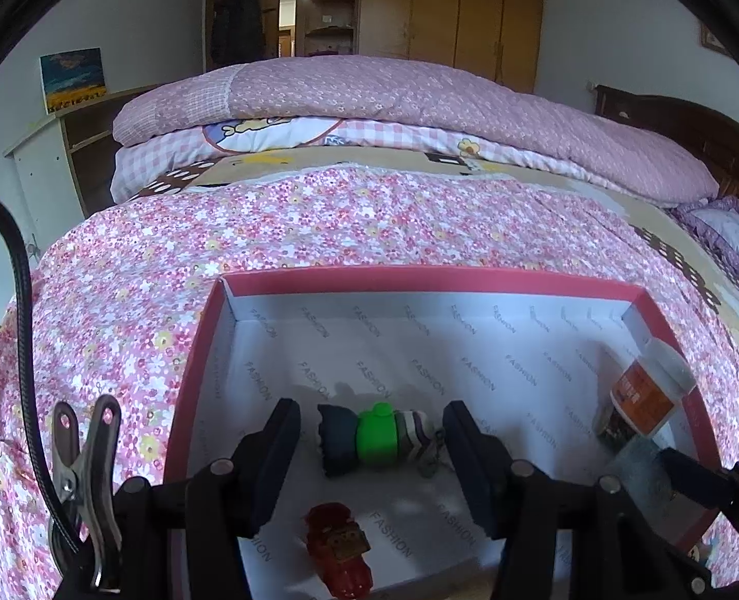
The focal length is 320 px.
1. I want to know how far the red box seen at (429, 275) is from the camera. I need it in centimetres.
~15.6 centimetres
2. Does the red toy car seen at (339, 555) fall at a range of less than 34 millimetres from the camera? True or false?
false
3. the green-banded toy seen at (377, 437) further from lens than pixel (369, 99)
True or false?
false
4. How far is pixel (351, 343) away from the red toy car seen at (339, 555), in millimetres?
~99 millimetres
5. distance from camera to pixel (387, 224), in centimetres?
~27.3 centimetres
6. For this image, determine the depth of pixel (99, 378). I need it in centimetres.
~12.8 centimetres
